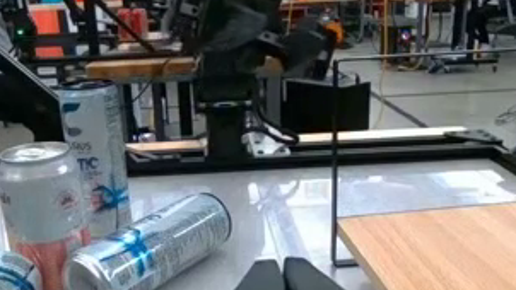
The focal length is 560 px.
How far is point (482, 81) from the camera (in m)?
3.84
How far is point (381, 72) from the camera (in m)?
3.91
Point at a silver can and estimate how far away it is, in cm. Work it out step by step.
Position in the image: (40, 186)
Endpoints: (6, 227), (87, 213)
Size in pixels = sqrt((87 - 6)**2 + (227 - 213)**2) = 82 px
Physical size ~ 6.2 cm
Depth = focal length * physical size / size in pixels = 560 * 6.2 / 82 = 42.3 cm
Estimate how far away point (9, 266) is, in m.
0.41
